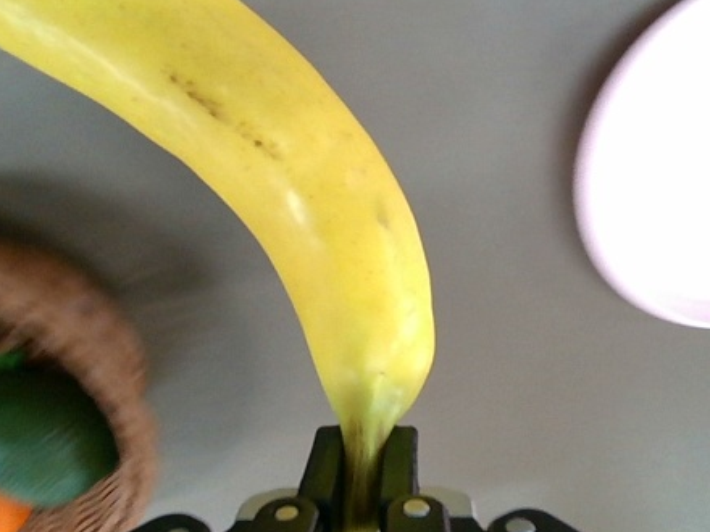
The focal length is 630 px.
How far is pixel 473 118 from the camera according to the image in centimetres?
31.3

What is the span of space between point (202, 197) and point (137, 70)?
22.9 centimetres

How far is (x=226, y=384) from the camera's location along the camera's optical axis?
0.40 meters

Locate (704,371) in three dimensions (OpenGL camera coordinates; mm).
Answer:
(223, -68, -383)

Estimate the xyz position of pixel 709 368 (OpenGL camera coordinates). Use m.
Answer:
(0.225, -0.066, -0.382)

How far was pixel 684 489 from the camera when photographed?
43.2 cm

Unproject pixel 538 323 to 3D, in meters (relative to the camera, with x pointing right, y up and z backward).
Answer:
(0.111, -0.034, -0.371)

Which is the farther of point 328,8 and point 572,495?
point 572,495

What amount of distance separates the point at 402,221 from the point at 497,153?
0.20m

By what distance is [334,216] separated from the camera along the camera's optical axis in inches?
5.16

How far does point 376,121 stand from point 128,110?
20.5cm

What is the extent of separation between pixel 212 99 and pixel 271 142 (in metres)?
0.01

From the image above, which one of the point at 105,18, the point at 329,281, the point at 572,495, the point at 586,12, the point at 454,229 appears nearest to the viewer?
the point at 105,18

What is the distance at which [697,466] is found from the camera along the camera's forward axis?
0.42 meters

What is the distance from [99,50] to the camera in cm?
11.6

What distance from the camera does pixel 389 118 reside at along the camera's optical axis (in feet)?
1.04

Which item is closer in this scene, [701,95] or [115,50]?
[115,50]

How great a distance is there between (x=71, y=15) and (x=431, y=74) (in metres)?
0.22

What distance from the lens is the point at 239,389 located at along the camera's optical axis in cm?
40.4

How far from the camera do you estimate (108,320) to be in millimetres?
359

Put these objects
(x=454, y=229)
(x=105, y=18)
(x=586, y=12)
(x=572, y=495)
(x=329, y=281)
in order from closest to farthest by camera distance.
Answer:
(x=105, y=18) < (x=329, y=281) < (x=586, y=12) < (x=454, y=229) < (x=572, y=495)

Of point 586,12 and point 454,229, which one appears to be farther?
point 454,229

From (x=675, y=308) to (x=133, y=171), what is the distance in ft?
1.00
